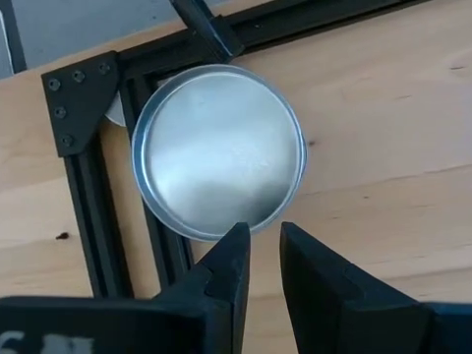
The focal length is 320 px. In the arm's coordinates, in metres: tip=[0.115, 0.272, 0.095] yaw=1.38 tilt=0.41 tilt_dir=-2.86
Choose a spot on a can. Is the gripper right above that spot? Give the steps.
Can: pixel (217, 148)
Going straight down, the gripper lands at: (265, 231)
Offset right in the picture ≈ -0.018 m
Offset up in the picture ≈ 0.032 m
Picture right, in the arm's axes = (cos(yaw), sin(yaw)) = (cos(1.38), sin(1.38)) = (0.190, 0.982)
Picture up, in the arm's axes = (-sin(yaw), cos(yaw)) = (-0.982, 0.190)
Move = offset right × picture right + offset up × picture up = -0.018 × (0.190, 0.982) + 0.032 × (-0.982, 0.190) = (-0.035, -0.012) m
Goal = tip + move = (0.115, 0.272) + (-0.035, -0.012) = (0.080, 0.260) m
Distance to move = √((-0.035)² + (-0.012)²) = 0.037 m
Lined up (within 0.02 m)? 0.037 ≥ 0.02, so no
